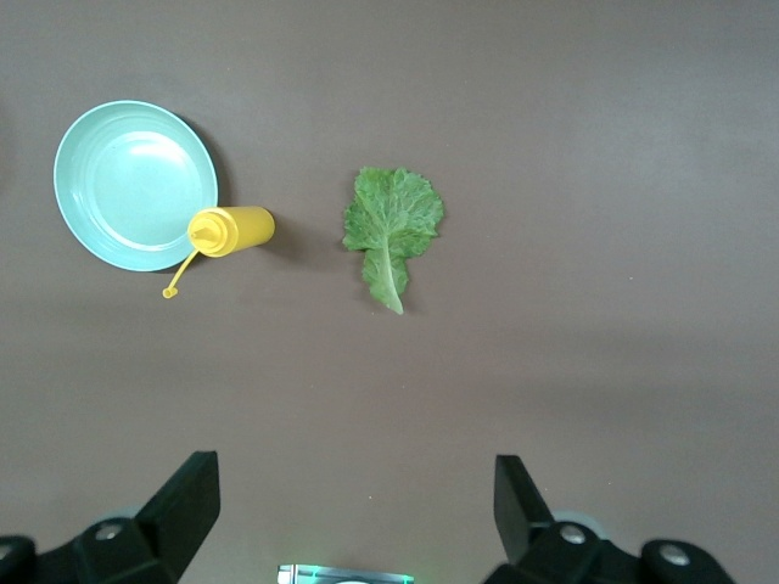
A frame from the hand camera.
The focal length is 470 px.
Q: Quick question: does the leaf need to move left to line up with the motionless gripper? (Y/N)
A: Y
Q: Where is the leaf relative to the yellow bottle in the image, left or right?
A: right
